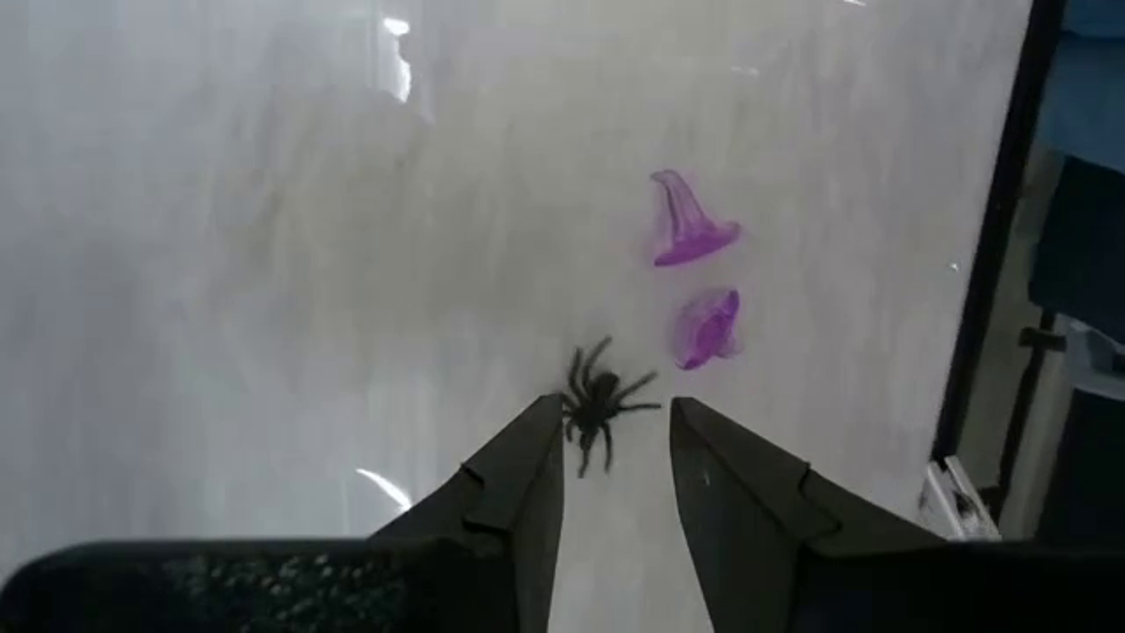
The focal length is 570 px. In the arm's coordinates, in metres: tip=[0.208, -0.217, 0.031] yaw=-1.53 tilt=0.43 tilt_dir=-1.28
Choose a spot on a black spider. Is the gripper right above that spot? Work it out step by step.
Black spider: pixel (591, 407)
Where the gripper would land: (554, 368)
Gap right in the picture ≈ 0.010 m
Gap up in the picture ≈ -0.011 m
Picture right, in the arm's axes = (cos(yaw), sin(yaw)) = (cos(-1.53), sin(-1.53)) = (0.041, -0.999)
Picture up, in the arm's axes = (-sin(yaw), cos(yaw)) = (0.999, 0.041)
Move = gap right × picture right + gap up × picture up = 0.010 × (0.041, -0.999) + (-0.011) × (0.999, 0.041) = (-0.011, -0.010) m
New position = tip + move = (0.208, -0.217) + (-0.011, -0.010) = (0.197, -0.227) m
Length of the move = √((-0.011)² + (-0.010)²) = 0.015 m
Lined up (within 0.02 m)? 0.015 < 0.02, so yes
